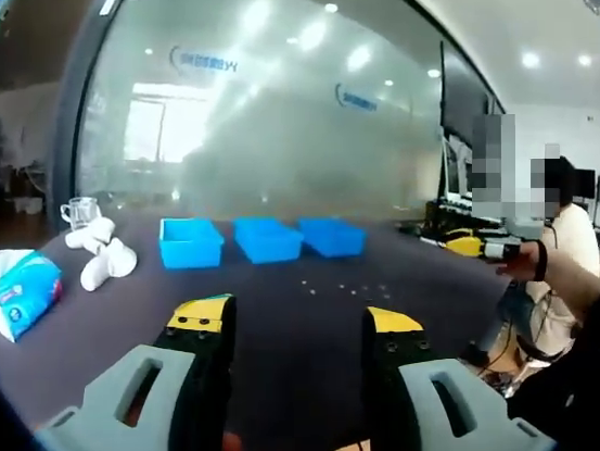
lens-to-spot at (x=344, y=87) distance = 32 in
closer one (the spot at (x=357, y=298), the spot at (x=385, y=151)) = The spot at (x=357, y=298)
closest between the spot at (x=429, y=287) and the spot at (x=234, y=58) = The spot at (x=429, y=287)
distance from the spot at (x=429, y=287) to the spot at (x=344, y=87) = 32 in
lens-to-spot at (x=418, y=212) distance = 51 in
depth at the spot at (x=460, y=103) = 26 in
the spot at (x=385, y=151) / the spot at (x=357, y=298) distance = 35 in
